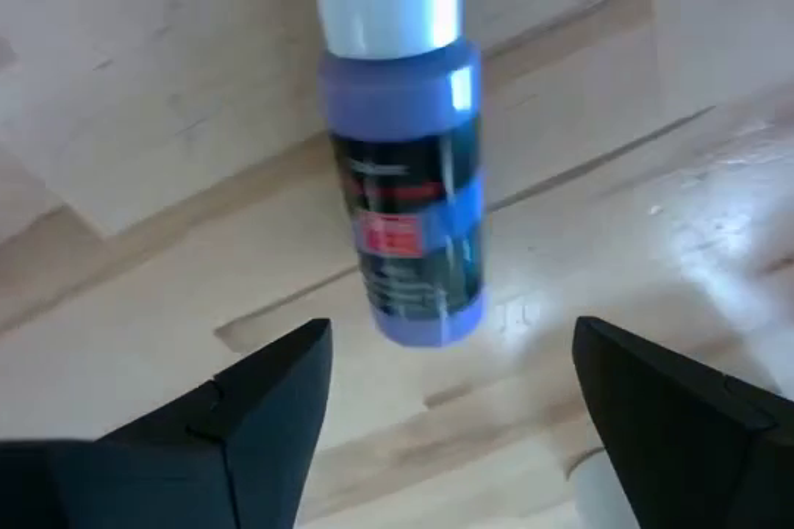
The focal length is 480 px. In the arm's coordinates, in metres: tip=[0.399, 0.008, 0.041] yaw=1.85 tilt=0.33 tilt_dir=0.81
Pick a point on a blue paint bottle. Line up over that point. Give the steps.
Blue paint bottle: pixel (400, 193)
Spot straight below the gripper: (450, 297)
Offset right in the picture ≈ -0.012 m
Offset up in the picture ≈ 0.031 m
Picture right, in the arm's axes = (cos(yaw), sin(yaw)) = (cos(1.85), sin(1.85)) = (-0.276, 0.961)
Picture up, in the arm's axes = (-sin(yaw), cos(yaw)) = (-0.961, -0.276)
Move = offset right × picture right + offset up × picture up = -0.012 × (-0.276, 0.961) + 0.031 × (-0.961, -0.276) = (-0.026, -0.020) m
Target = tip + move = (0.399, 0.008) + (-0.026, -0.020) = (0.373, -0.012) m
Length of the move = √((-0.026)² + (-0.020)²) = 0.033 m
Lined up before the move (within 0.02 m)? 0.033 ≥ 0.02, so no
